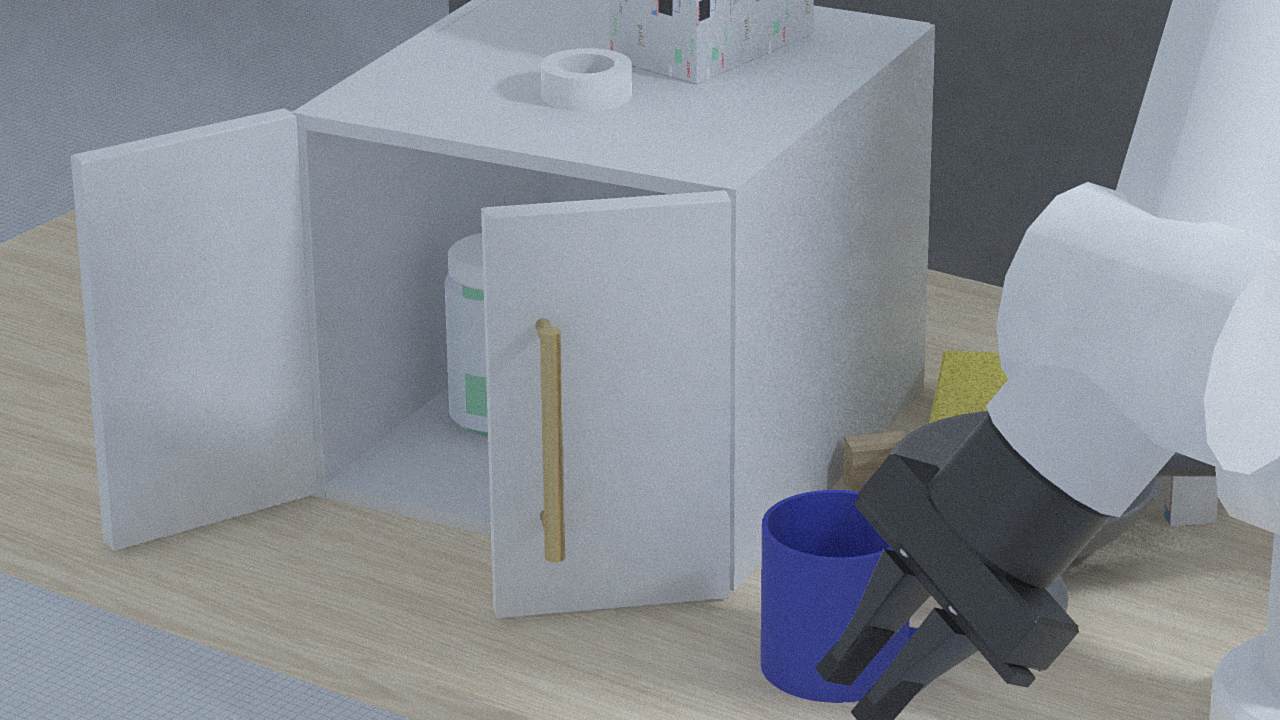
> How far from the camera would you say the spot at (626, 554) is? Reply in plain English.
The distance from the camera to the spot at (626, 554) comes out to 1.83 metres.
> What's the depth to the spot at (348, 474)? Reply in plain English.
The distance from the camera to the spot at (348, 474) comes out to 1.98 metres.
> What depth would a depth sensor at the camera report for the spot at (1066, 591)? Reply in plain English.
The spot at (1066, 591) appears at a camera distance of 1.81 metres.
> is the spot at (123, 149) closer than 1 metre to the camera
no
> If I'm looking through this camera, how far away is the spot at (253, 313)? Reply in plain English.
From where the picture was taken, the spot at (253, 313) is about 1.90 metres away.
